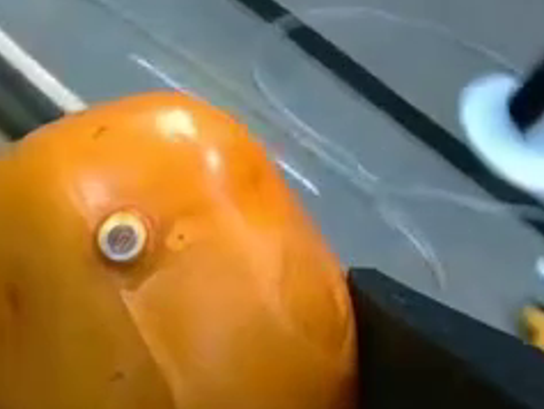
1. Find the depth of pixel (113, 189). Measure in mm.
82 mm from the camera.
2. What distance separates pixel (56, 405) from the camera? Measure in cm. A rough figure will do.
Close to 8 cm.
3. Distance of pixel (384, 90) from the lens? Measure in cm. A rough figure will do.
Roughly 170 cm.
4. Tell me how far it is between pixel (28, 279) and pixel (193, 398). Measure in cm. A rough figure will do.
They're about 2 cm apart.
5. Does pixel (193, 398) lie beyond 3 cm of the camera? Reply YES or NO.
YES
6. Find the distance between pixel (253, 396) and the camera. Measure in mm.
Its depth is about 83 mm.
